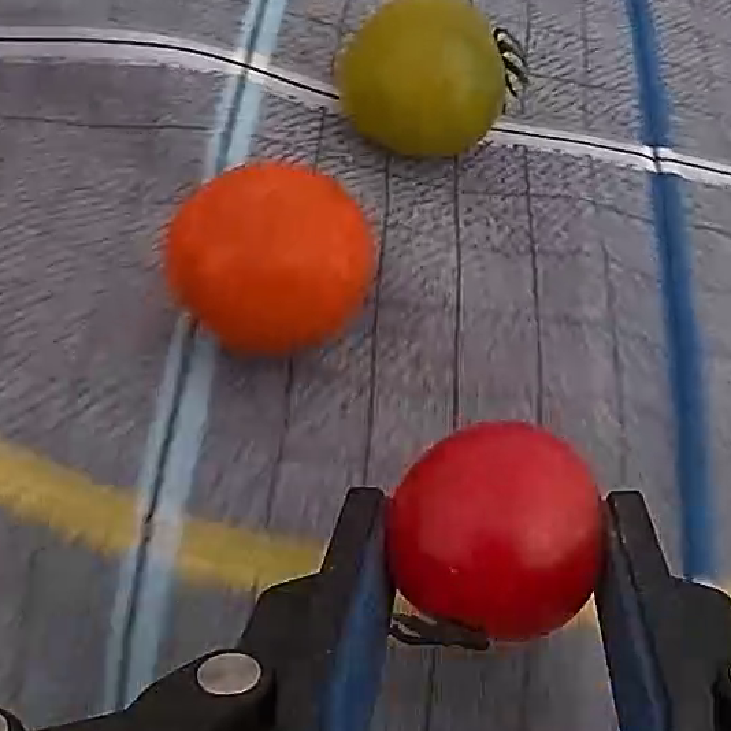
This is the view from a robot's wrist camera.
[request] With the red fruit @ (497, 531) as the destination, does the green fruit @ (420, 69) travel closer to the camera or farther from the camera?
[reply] closer
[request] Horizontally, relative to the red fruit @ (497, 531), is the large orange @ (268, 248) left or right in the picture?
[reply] left
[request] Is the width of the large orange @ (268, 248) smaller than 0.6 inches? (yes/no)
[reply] no
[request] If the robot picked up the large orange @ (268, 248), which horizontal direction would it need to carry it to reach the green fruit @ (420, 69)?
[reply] right
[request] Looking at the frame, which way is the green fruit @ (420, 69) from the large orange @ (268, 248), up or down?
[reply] up
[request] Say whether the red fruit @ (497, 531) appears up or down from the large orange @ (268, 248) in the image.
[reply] down
